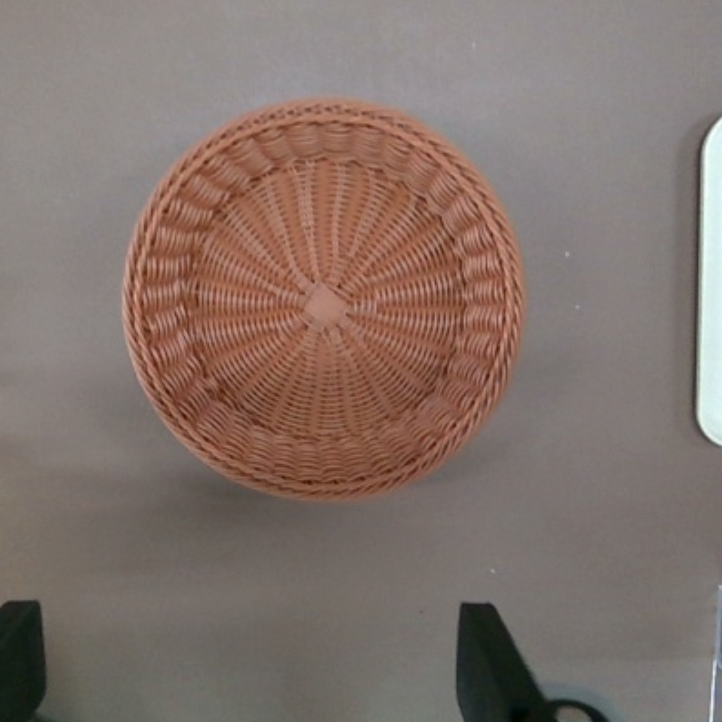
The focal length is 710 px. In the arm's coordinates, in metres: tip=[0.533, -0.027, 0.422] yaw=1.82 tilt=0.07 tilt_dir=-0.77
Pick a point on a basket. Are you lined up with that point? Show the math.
Basket: pixel (324, 297)
Going straight down, the gripper lands at: (319, 350)
Offset right in the picture ≈ 0.005 m
Offset up in the picture ≈ 0.042 m
Picture right, in the arm's axes = (cos(yaw), sin(yaw)) = (cos(1.82), sin(1.82)) = (-0.247, 0.969)
Picture up, in the arm's axes = (-sin(yaw), cos(yaw)) = (-0.969, -0.247)
Move = offset right × picture right + offset up × picture up = 0.005 × (-0.247, 0.969) + 0.042 × (-0.969, -0.247) = (-0.042, -0.006) m
New position = tip + move = (0.533, -0.027) + (-0.042, -0.006) = (0.491, -0.033) m
Distance to move = √((-0.042)² + (-0.006)²) = 0.042 m
Lined up (within 0.02 m)? 0.042 ≥ 0.02, so no
